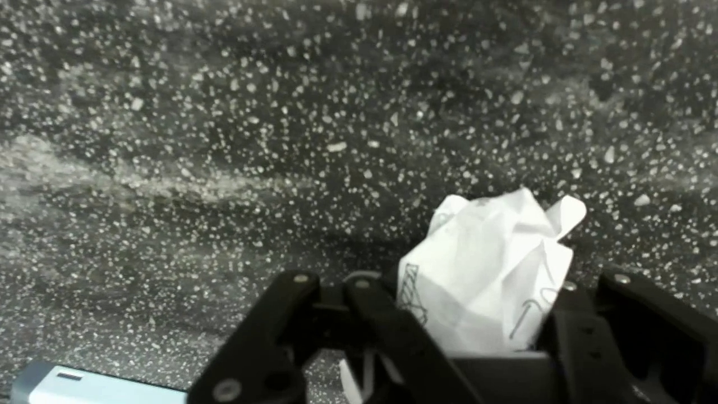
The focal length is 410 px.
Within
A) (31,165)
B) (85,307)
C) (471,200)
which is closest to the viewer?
(471,200)

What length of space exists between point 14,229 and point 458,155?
7.97 inches

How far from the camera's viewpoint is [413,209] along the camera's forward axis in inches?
5.97

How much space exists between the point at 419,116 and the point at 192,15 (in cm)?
7.8

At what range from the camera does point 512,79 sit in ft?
0.403

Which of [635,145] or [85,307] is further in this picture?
[85,307]

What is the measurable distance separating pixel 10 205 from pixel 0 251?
3.4cm

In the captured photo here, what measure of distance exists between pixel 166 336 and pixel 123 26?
15.3 centimetres

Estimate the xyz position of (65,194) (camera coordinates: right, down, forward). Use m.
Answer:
(-0.125, -0.004, 0.175)

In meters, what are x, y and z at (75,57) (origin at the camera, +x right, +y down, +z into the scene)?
(-0.098, -0.050, 0.141)

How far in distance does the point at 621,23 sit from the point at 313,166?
102 mm

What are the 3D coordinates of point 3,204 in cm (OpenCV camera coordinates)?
(-15.9, 0.0, 18.4)

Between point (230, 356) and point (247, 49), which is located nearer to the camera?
point (230, 356)

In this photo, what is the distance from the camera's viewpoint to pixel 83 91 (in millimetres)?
148

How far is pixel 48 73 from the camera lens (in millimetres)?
146

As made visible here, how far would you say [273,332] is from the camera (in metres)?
0.100

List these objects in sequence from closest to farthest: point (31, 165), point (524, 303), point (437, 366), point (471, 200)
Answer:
1. point (437, 366)
2. point (524, 303)
3. point (471, 200)
4. point (31, 165)

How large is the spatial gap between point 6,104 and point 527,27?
0.608ft

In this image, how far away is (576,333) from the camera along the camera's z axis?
0.312ft

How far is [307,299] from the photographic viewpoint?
0.377ft

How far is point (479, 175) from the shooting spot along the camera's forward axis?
0.462ft

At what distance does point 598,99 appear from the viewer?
12.2 cm

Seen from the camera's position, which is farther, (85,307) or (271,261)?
(85,307)
